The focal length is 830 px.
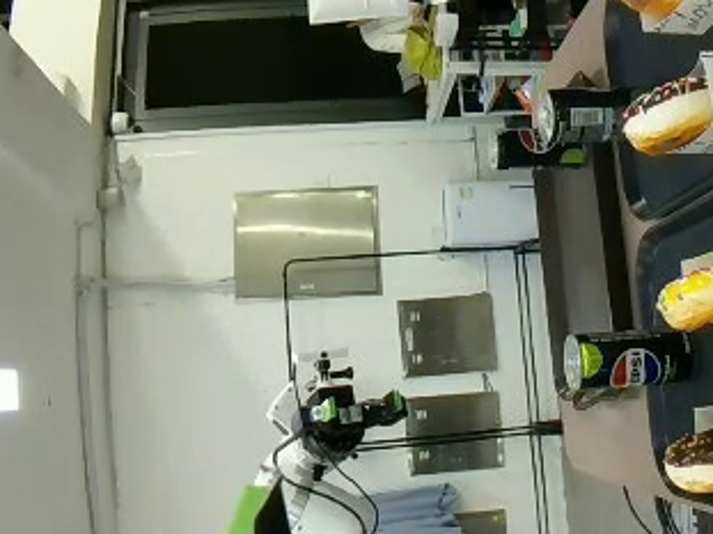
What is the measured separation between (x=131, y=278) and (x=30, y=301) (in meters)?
0.693

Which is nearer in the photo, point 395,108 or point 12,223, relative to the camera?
point 12,223

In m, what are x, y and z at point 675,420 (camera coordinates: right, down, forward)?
(0.310, 0.153, 0.764)

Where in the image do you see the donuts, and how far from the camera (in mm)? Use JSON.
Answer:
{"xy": [707, 299], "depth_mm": 532}

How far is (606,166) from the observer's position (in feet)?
3.042

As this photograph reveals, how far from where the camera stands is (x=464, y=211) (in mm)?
3740

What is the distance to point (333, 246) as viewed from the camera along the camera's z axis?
3856 mm

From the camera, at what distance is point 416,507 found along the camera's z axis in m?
3.404

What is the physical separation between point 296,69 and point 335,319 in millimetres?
1218

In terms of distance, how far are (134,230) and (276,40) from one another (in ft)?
3.732

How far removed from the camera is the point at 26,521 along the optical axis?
2.916m

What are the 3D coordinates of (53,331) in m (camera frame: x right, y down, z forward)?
(-1.276, 0.265, 3.329)

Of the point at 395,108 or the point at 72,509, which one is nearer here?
the point at 72,509

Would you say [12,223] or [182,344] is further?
[182,344]

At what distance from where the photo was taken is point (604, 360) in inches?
27.68

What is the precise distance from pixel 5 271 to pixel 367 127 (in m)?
1.791

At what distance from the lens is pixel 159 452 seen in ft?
12.343

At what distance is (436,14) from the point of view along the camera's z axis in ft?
8.732
